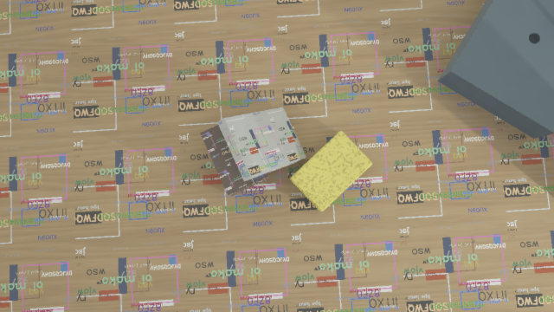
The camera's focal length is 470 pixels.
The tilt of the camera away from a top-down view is 6°.
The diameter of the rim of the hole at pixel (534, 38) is 15 millimeters.
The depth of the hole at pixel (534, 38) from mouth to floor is 12 millimeters.
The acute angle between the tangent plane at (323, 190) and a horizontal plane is 0°.
